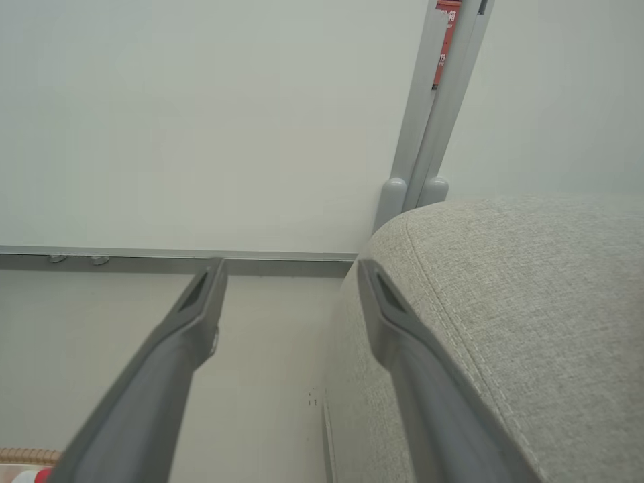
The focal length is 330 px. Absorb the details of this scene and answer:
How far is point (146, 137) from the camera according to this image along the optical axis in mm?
466

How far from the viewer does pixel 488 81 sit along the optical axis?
19.03 inches

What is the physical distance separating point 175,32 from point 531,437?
0.509 m

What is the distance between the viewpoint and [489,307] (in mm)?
192

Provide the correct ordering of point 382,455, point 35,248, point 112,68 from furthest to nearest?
point 35,248 → point 112,68 → point 382,455

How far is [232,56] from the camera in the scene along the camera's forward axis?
16.59 inches

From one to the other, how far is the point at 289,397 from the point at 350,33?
502 mm

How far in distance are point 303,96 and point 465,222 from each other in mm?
309

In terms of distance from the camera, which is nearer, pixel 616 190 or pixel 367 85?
pixel 367 85

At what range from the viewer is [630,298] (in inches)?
7.13

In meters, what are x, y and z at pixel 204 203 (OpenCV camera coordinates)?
(-0.200, -0.065, 0.542)

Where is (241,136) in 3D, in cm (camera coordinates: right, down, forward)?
(-12.0, -15.8, 48.4)

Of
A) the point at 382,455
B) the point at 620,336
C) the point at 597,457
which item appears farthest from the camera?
the point at 382,455

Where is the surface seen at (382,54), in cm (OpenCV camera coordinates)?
(8.0, -24.8, 44.5)

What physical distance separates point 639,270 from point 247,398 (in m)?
0.440

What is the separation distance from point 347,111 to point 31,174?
514 mm

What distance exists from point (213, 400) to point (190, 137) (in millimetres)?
387

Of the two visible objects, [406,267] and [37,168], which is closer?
[406,267]

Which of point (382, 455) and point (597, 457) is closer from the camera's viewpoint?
point (597, 457)

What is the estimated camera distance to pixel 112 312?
1.805 ft

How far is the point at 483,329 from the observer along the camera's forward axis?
18.4 centimetres

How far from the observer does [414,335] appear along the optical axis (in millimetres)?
81

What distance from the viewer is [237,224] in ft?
1.880
